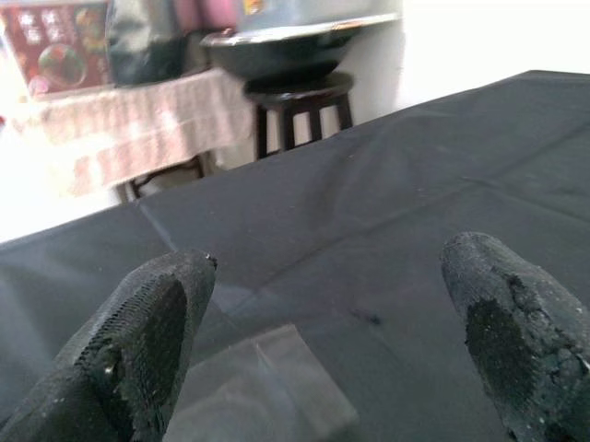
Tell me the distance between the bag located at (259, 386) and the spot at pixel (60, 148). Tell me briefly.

Just about 35.3 inches.

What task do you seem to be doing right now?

Perhaps reaching for the clear, flat item

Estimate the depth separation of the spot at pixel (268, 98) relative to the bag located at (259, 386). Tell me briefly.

by 26.6 inches

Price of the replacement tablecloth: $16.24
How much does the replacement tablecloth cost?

The replacement tablecloth costs $16.24.

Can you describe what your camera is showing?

Two dark, rough-textured gripper fingers are over a table covered in a dark sheet with a flat, clear plastic-looking item on it, while a stool holding a large dark basin and a cloth-covered table are blurred in the background.

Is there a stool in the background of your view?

Yes, there is.

